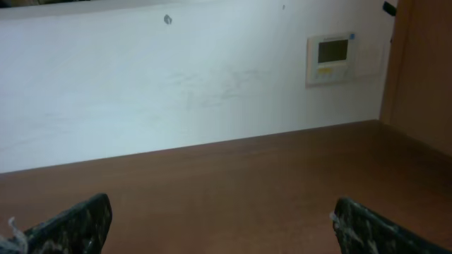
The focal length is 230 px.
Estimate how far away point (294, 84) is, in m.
0.633
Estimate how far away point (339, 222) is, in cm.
9.1
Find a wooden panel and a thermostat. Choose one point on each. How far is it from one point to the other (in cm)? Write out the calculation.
Wooden panel: pixel (424, 71), depth ≈ 56.2 cm
Thermostat: pixel (332, 58), depth ≈ 61.9 cm
Gap in the image plane ≈ 20.7 cm
Depth gap = 61.9 − 56.2 = 5.7 cm
Total distance = √(gap in the image plane² + depth gap²) = √(20.7² + 5.7²) = 21.5 cm
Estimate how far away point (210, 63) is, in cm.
58.1
